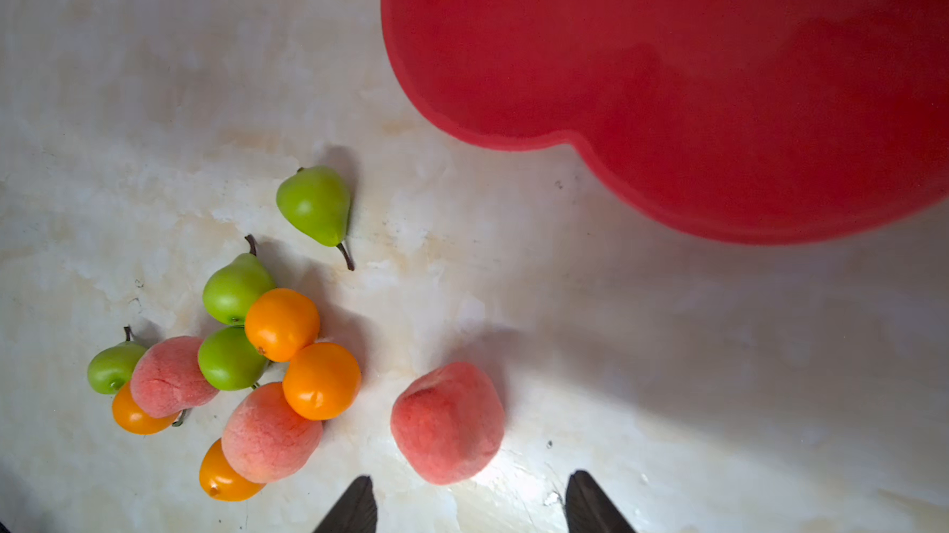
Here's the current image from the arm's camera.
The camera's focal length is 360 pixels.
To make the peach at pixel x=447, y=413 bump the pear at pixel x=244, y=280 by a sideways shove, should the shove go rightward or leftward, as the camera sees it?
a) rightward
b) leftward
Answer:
b) leftward
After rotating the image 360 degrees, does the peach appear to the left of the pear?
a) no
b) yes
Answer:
a) no
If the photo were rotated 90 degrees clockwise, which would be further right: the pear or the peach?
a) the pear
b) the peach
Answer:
a) the pear
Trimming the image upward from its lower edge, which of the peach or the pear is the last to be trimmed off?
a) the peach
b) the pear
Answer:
b) the pear
